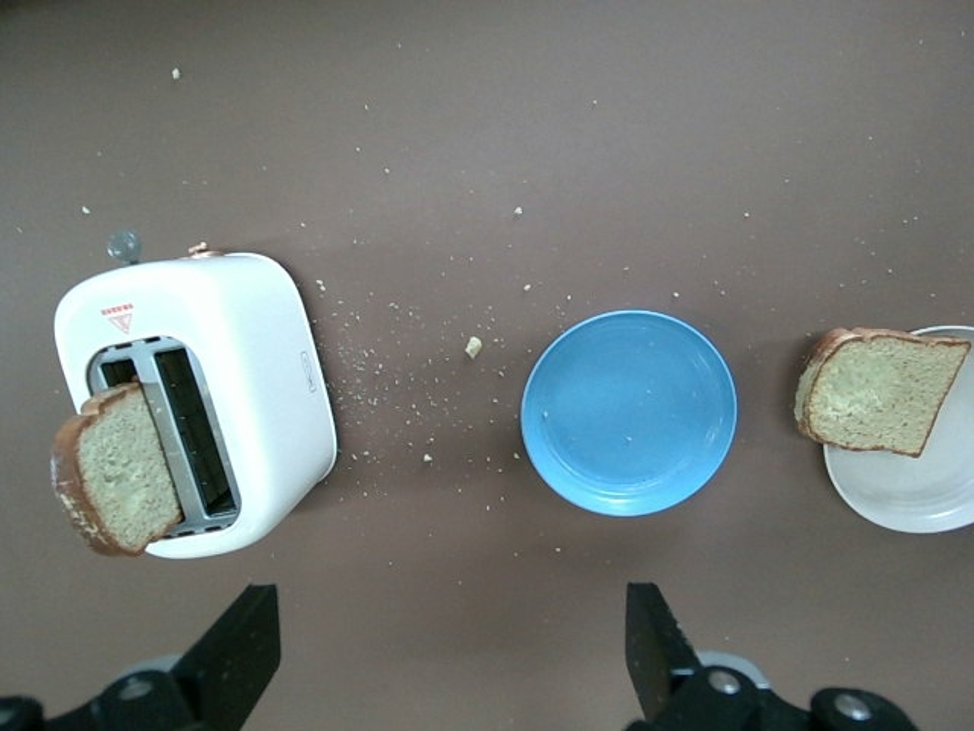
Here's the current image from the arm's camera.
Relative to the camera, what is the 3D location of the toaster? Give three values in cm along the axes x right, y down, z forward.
(-19.8, -3.2, 40.8)
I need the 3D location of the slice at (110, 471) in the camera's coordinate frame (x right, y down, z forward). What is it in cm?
(-24.9, 6.5, 38.1)
